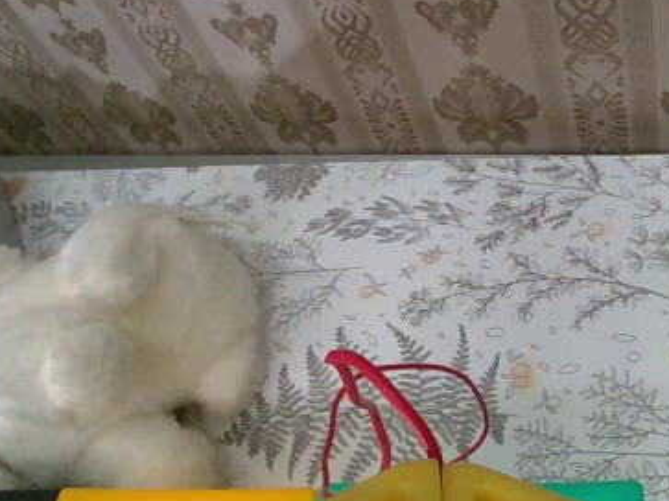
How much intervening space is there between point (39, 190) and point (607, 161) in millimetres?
446

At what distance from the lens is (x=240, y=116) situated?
54.1cm

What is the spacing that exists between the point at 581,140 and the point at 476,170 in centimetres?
7.0

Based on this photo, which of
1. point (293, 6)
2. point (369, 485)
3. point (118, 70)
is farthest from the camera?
point (118, 70)

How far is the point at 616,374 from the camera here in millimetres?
338

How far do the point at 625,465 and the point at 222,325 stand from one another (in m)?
0.21

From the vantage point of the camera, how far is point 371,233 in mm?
451

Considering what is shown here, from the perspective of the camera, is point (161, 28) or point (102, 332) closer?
point (102, 332)

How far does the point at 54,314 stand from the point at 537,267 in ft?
0.79

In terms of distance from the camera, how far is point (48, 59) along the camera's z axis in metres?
0.56

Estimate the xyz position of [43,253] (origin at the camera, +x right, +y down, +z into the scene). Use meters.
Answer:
(-0.213, 0.001, 0.563)

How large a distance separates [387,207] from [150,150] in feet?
0.82

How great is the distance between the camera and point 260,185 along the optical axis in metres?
0.52

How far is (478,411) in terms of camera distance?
1.168ft

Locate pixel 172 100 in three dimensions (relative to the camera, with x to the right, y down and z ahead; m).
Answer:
(-0.119, -0.112, 0.552)

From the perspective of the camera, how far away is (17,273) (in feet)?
1.42

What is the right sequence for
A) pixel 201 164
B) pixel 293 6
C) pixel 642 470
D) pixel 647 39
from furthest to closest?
pixel 201 164 → pixel 293 6 → pixel 647 39 → pixel 642 470

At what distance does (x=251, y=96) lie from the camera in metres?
0.52

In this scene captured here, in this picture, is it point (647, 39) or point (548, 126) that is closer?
point (647, 39)

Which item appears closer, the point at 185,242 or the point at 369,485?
the point at 369,485

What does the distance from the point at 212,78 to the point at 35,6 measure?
12.8cm

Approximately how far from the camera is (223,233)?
0.50 meters

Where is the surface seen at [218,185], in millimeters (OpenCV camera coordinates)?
(-82, -48, 534)
